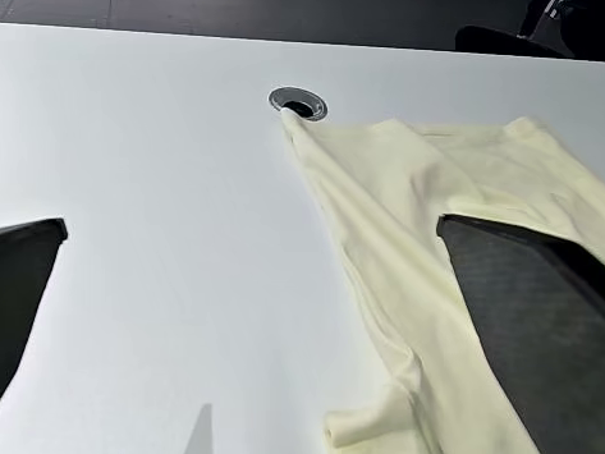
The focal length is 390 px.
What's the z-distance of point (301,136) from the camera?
The camera is 0.359 meters from point (301,136).
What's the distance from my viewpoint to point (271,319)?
Around 0.219 meters.
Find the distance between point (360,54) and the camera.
Estimated at 0.524 meters.
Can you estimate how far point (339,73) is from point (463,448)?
The distance is about 0.406 meters.
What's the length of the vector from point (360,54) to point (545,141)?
I get 0.249 meters.
